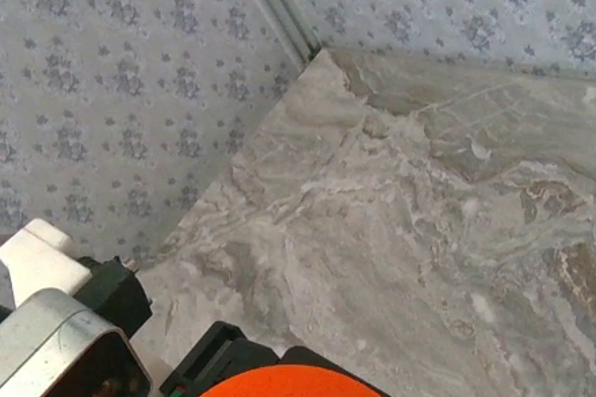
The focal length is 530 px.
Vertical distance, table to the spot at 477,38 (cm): 2.7
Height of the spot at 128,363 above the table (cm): 34.3
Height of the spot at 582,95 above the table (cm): 0.0
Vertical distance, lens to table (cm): 43.0
